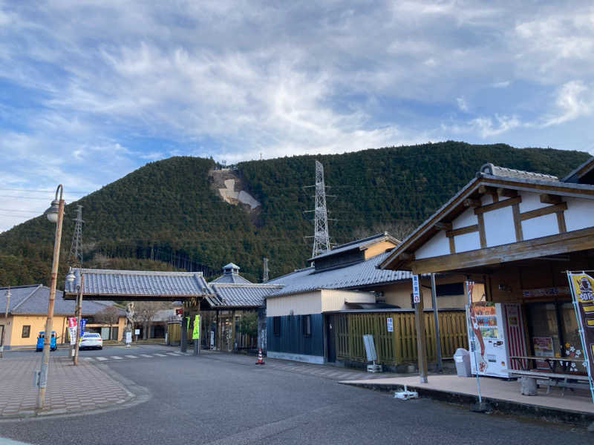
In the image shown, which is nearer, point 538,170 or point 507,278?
point 507,278

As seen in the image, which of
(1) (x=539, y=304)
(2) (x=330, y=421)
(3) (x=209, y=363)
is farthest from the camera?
(3) (x=209, y=363)

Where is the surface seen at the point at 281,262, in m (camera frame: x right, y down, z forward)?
(-2.74, 6.95, 71.81)

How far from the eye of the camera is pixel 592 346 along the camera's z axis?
6473 millimetres

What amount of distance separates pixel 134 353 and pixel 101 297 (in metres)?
4.86

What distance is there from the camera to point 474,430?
673 cm

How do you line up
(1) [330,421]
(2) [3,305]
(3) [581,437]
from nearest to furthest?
1. (3) [581,437]
2. (1) [330,421]
3. (2) [3,305]

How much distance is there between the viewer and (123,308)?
2055 inches

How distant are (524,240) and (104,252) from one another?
8045 cm

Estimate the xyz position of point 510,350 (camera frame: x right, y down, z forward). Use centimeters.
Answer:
(523, 314, 1024)

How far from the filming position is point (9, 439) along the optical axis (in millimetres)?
6320

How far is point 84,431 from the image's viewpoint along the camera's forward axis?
6859 mm

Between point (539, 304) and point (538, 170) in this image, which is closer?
point (539, 304)

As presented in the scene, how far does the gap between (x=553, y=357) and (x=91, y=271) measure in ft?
80.2

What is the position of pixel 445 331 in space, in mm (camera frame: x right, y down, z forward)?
(5618, 4133, 15781)

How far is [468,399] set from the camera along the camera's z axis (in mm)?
8672

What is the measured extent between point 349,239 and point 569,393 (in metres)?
67.1

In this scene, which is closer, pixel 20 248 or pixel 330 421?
pixel 330 421

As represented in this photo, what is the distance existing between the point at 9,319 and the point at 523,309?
135 ft

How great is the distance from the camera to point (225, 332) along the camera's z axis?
1128 inches

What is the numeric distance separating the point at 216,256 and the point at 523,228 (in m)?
70.1

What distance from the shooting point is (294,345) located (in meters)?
20.5

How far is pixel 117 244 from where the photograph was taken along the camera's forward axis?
79500 millimetres
